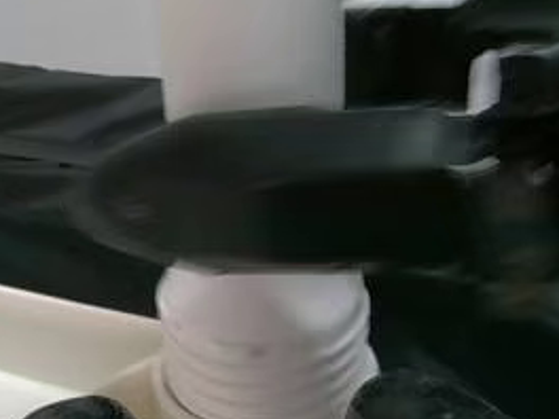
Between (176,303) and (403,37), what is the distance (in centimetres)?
7.9

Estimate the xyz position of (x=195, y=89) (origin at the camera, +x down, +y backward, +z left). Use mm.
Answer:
(-23, -171, 17)

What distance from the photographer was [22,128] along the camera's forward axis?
46.5cm

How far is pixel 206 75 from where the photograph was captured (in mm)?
168

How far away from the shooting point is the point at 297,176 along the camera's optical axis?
0.15 meters

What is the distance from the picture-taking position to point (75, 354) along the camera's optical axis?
24.5cm

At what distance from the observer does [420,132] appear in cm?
14.6

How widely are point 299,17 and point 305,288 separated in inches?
2.33

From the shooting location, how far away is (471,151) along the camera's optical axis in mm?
146

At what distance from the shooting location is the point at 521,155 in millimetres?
152

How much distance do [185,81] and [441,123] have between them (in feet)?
0.17

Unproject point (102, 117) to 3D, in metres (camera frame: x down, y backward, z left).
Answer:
(-0.050, -0.470, 0.097)

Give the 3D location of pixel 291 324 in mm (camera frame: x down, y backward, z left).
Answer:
(26, -190, -2)

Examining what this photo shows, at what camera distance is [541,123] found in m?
0.15

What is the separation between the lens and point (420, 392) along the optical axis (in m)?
0.09
